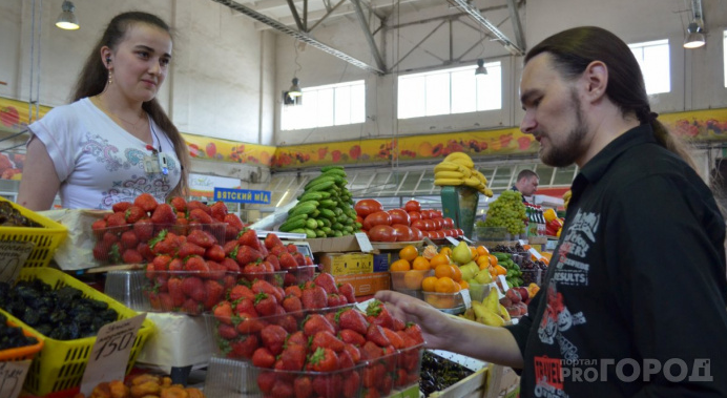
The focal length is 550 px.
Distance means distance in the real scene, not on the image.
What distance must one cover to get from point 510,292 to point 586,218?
2.52 m

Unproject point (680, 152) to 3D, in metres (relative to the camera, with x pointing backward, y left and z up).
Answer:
(-1.44, -0.83, 0.12)

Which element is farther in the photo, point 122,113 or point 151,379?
point 122,113

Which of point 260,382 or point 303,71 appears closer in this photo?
point 260,382

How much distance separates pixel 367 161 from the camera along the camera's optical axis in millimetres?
16157

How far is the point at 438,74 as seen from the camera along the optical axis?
15.8 m

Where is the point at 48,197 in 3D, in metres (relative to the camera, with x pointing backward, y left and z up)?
(-2.04, 1.16, 0.00)

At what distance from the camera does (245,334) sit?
1.45 metres

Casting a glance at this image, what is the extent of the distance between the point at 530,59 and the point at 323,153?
1565 centimetres

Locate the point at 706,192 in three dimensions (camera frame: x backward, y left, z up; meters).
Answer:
(-1.09, -0.69, 0.01)

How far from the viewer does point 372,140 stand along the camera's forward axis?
1612 centimetres

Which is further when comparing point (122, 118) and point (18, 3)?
point (18, 3)

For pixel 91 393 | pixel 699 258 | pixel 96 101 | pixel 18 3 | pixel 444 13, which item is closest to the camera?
pixel 699 258

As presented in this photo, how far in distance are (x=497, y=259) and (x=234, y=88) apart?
14676mm

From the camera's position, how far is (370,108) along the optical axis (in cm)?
1667

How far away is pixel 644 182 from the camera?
1.07m

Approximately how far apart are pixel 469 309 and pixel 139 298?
1.97 meters

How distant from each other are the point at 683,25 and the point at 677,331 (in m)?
14.3

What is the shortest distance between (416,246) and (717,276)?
2421mm

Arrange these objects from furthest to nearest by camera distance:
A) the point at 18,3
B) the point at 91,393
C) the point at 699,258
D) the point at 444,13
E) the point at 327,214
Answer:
1. the point at 444,13
2. the point at 18,3
3. the point at 327,214
4. the point at 91,393
5. the point at 699,258

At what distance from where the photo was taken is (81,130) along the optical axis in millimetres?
2046

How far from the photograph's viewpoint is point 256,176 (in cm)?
1783

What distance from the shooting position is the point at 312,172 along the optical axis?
57.4 feet
